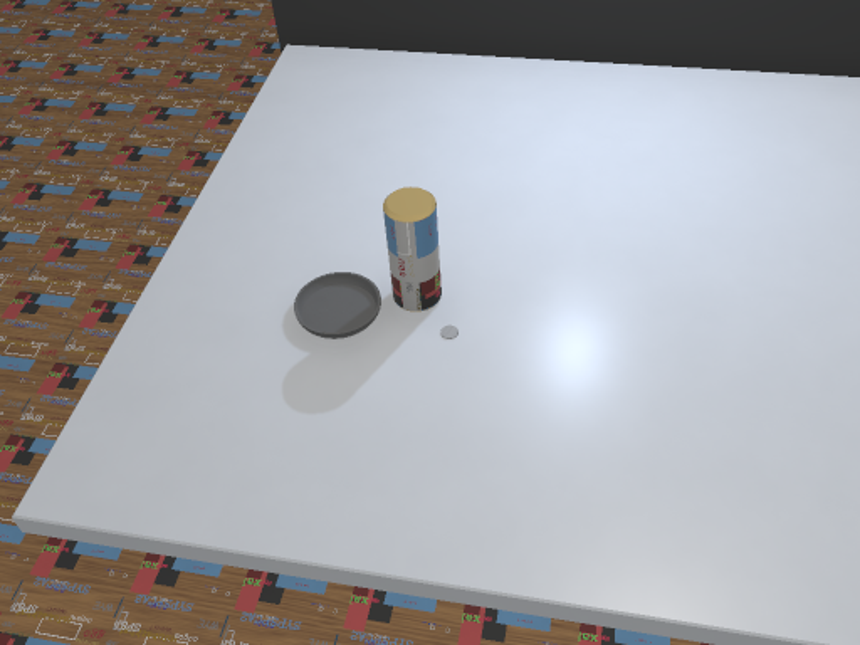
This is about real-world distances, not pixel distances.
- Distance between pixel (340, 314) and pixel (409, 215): 0.154 m
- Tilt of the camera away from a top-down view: 43°
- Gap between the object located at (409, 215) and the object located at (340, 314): 0.014 m
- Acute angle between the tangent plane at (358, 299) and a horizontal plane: 0°
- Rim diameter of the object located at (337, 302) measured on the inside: 0.089 m
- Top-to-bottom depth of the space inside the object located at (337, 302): 0.012 m
